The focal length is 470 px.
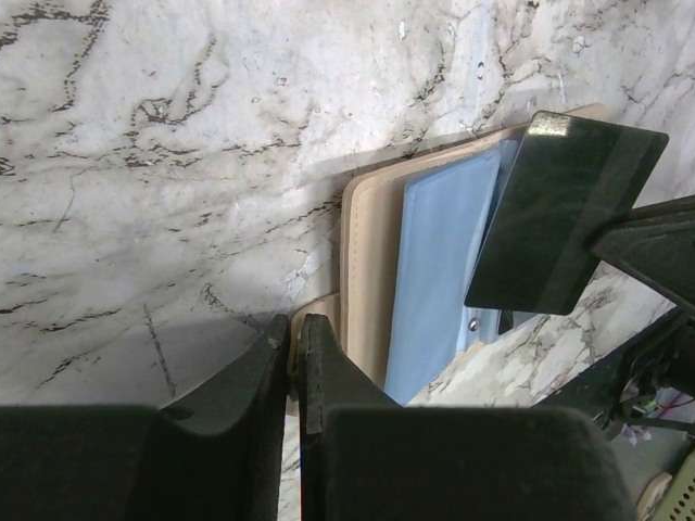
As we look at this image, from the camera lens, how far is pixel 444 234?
172mm

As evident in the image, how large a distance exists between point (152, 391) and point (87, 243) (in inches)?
1.89

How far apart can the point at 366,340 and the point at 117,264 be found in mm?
91

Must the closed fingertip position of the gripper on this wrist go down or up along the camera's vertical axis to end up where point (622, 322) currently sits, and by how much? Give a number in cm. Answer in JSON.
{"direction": "down", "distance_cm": 2.6}

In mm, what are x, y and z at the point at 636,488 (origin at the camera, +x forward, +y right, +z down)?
(634, 382, 302)

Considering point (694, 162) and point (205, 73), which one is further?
point (694, 162)

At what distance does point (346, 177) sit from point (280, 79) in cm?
3.7

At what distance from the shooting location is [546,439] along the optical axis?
3.3 centimetres

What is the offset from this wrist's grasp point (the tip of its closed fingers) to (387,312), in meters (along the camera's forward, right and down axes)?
(0.024, 0.030, -0.002)

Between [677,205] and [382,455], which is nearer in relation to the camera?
[382,455]

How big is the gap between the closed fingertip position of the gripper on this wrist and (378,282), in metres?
0.033

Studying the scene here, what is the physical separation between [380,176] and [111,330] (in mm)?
88

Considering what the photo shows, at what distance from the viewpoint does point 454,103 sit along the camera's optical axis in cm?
16.4

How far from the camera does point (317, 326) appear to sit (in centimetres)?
12.9

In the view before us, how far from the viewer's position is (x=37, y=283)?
3.97 inches

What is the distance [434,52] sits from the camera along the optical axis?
0.150 metres

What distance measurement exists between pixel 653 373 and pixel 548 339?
20.9cm

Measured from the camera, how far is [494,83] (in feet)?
0.567

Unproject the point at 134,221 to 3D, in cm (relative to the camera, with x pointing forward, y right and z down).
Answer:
(11.0, -5.1, -0.9)

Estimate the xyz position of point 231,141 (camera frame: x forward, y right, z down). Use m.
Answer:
(0.118, -0.030, -0.030)

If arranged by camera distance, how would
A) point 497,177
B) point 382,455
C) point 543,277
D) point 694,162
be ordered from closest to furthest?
point 382,455 < point 497,177 < point 543,277 < point 694,162

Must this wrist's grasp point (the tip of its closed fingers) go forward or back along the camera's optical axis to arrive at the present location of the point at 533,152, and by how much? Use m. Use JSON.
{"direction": "forward", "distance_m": 0.032}

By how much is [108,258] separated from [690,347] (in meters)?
0.489

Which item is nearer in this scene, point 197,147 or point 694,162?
point 197,147

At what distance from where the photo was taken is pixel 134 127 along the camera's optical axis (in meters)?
0.103

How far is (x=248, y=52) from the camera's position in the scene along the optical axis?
11.3cm

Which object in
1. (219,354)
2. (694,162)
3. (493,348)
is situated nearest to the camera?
(219,354)
